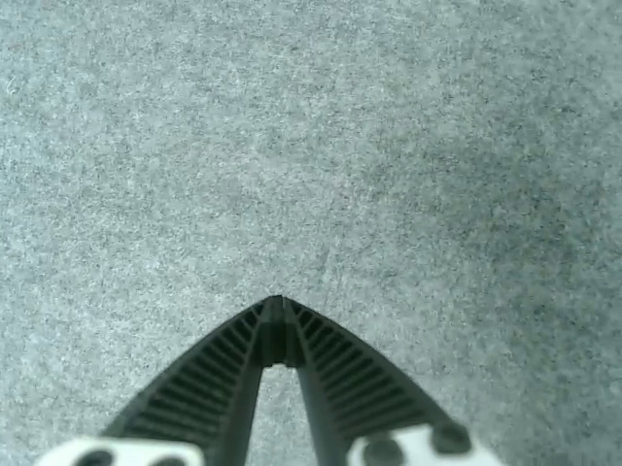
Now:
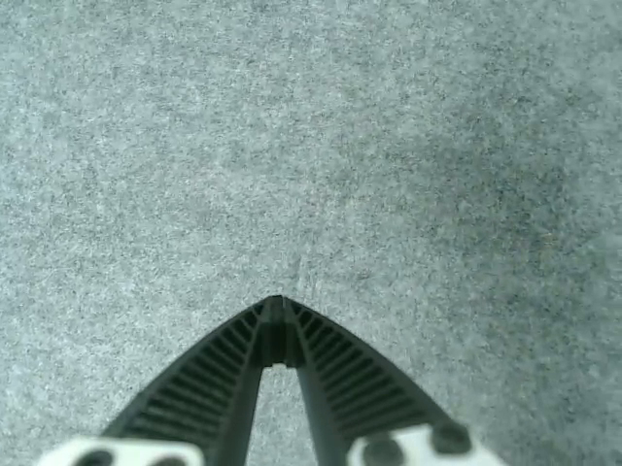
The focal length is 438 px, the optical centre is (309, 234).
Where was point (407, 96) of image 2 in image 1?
[450, 96]
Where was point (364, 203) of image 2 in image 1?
[398, 200]
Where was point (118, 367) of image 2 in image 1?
[136, 344]
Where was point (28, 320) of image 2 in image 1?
[49, 290]
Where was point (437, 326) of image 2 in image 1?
[461, 330]
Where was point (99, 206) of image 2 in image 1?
[130, 181]
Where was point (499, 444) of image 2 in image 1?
[513, 452]
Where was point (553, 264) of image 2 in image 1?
[583, 277]
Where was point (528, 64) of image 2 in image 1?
[575, 74]
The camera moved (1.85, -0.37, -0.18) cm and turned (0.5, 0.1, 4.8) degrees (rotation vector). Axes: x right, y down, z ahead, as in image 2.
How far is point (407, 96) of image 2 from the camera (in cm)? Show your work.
Same point in image 1: (450, 96)
Lens distortion: small
Corrected for the turn = (450, 96) rotated by (-0.5, -0.1, -4.8) degrees = (437, 89)
Shift in x = 437 - 407 = 30 px
Pixels from centre = 437 - 309 = 128 px
Depth = (focal length * move right - pixels from centre * move ahead) / shift = (438 * 1.85 - 128 * (-0.18)) / 30 = (810.3 - (-23.04)) / 30 = 833.34 / 30 = 27.8 cm
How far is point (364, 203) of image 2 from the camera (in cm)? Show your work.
Same point in image 1: (398, 200)
Lens distortion: small
Corrected for the turn = (398, 200) rotated by (-0.5, -0.1, -4.8) degrees = (394, 197)
Shift in x = 394 - 364 = 30 px
Pixels from centre = 394 - 309 = 85 px
Depth = (focal length * move right - pixels from centre * move ahead) / shift = (438 * 1.85 - 85 * (-0.18)) / 30 = (810.3 - (-15.3)) / 30 = 825.6 / 30 = 27.5 cm
